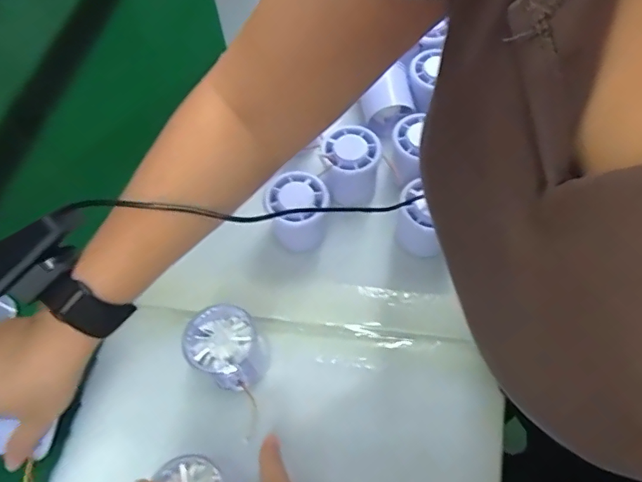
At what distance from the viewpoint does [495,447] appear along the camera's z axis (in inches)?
15.09

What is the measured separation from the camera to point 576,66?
0.151m

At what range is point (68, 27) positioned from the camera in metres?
0.620

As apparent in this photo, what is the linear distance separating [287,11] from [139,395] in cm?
33.0

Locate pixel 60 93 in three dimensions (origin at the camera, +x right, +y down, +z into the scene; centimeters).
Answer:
(-30.7, -17.4, 59.8)

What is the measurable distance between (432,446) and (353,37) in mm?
312

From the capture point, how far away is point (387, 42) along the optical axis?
0.842ft

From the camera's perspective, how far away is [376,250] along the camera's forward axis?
46.7 centimetres

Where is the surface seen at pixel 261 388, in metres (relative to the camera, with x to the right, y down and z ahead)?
(-0.050, 0.126, 0.418)

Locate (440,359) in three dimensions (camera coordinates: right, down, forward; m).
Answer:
(0.103, 0.102, 0.419)

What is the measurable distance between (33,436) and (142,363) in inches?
3.78

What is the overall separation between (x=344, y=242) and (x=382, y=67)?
0.728ft

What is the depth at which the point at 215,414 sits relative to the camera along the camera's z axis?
417 millimetres

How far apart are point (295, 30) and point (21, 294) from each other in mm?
221

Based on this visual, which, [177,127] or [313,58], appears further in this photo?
[177,127]

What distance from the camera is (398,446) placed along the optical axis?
1.300 feet

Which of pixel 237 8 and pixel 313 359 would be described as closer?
pixel 313 359

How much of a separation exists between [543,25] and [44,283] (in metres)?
0.294

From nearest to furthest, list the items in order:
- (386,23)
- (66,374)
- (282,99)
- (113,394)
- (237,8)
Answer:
(386,23), (282,99), (66,374), (113,394), (237,8)

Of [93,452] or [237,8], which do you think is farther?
[237,8]

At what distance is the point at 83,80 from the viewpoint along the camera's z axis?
24.27 inches

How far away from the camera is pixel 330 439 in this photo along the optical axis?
40.3cm

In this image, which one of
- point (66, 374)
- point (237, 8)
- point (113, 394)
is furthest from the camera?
point (237, 8)
